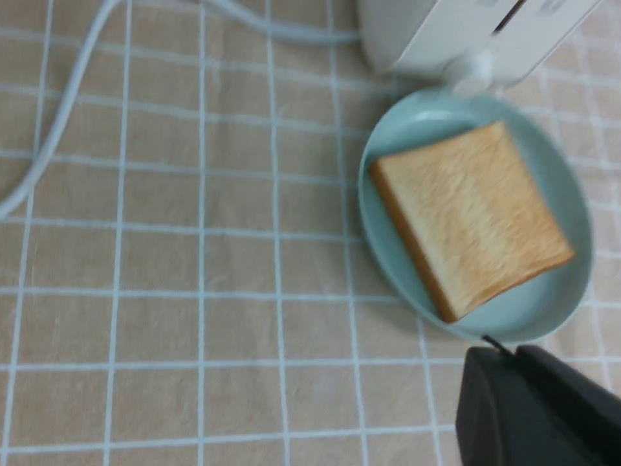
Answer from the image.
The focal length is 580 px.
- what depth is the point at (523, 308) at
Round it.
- ~41 cm
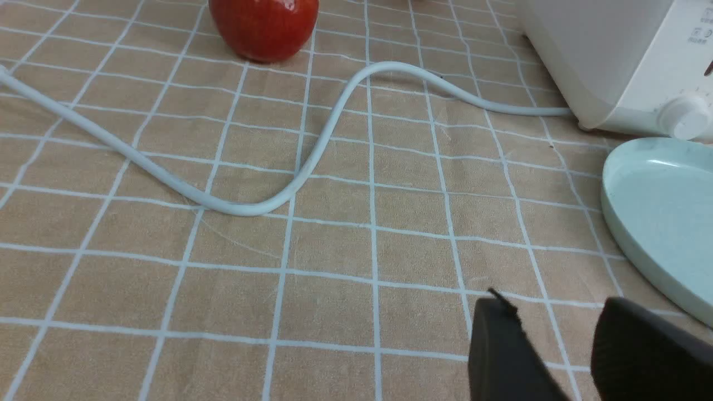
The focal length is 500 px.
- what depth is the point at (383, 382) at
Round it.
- ~21 cm
